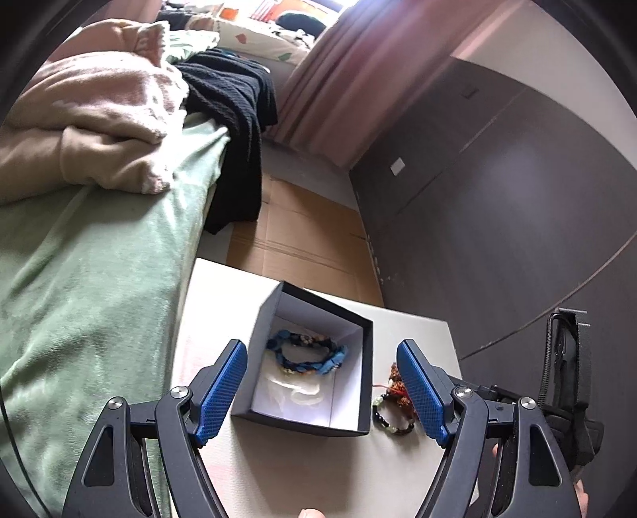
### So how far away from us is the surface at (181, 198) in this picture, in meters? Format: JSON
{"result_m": 0.273}

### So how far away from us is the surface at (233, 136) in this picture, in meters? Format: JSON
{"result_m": 0.455}

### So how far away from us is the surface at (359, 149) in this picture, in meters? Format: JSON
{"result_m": 1.440}

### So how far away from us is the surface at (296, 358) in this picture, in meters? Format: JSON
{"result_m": 0.235}

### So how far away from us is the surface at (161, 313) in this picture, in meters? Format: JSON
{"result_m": 0.193}

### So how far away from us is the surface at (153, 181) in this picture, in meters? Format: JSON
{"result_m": 0.225}

